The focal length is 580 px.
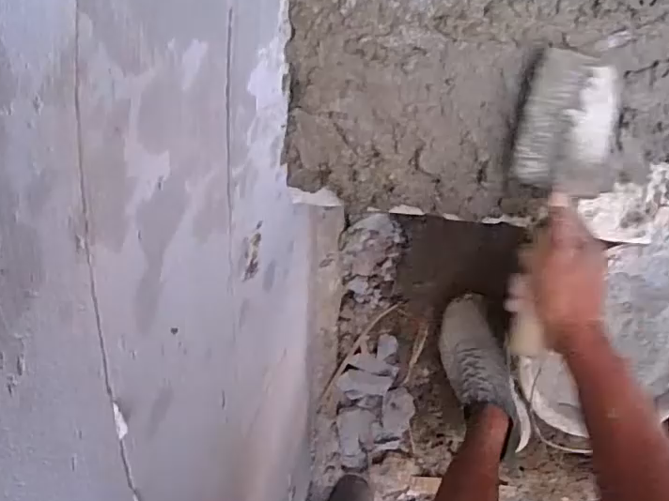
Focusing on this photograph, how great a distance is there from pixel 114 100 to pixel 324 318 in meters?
0.701

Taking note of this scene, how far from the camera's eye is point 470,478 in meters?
0.706

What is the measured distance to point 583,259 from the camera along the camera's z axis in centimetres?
45.3

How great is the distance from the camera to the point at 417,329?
929 mm

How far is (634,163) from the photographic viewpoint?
1.764 feet

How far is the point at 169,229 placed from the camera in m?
0.312

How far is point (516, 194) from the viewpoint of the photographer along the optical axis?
0.561 meters

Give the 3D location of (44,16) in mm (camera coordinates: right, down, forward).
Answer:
(-101, -81, 170)

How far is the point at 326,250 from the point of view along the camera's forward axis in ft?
2.857

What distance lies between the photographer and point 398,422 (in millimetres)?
978

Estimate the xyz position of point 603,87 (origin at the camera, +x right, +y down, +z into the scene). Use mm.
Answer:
(254, -157, 491)

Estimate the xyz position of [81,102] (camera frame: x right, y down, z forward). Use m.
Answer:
(-0.100, -0.058, 0.206)

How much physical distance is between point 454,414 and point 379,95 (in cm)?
60.2

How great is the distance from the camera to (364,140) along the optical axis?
564 millimetres

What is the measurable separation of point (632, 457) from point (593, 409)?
0.186ft
